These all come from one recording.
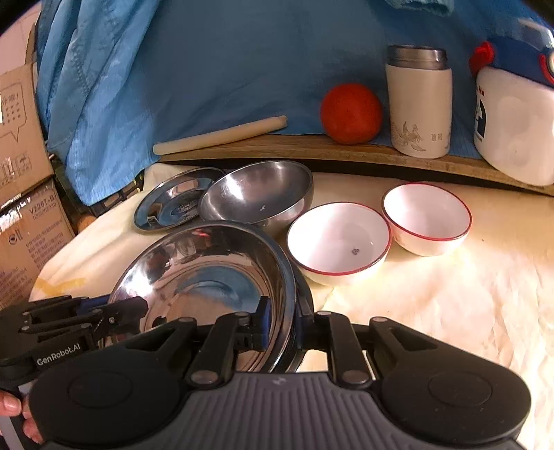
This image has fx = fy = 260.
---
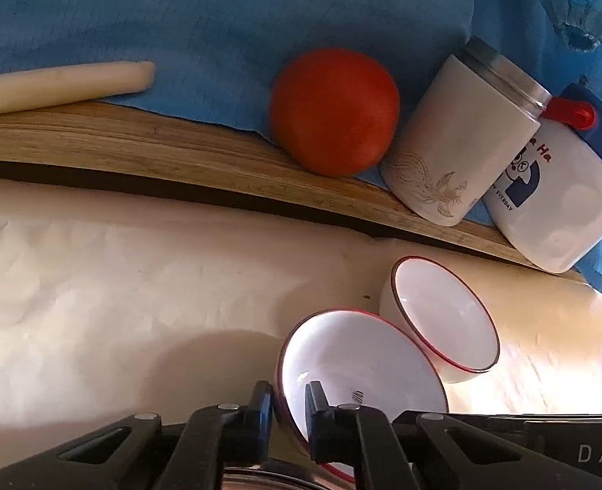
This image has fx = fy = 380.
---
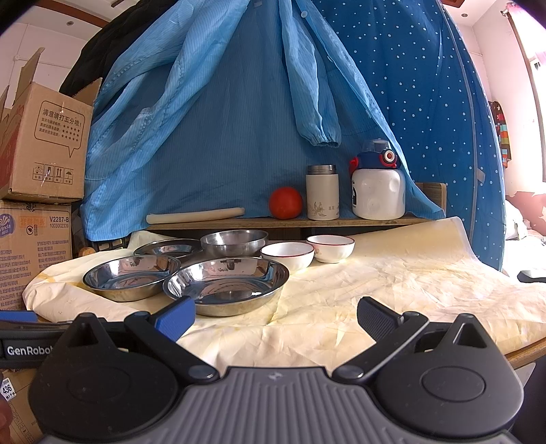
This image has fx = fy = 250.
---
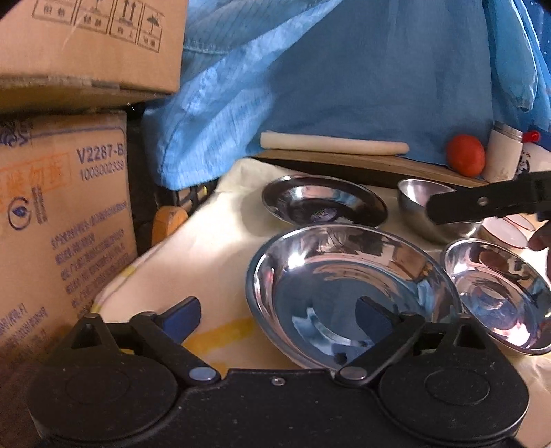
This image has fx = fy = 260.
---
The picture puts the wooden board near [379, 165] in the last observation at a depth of 339 millimeters.
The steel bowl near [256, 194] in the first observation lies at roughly 305 millimeters from the camera.
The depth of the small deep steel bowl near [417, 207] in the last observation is 259 millimeters.
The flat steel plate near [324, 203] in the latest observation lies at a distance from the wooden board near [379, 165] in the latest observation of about 99 millimeters.
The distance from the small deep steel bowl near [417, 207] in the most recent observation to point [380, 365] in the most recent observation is 245 millimeters.
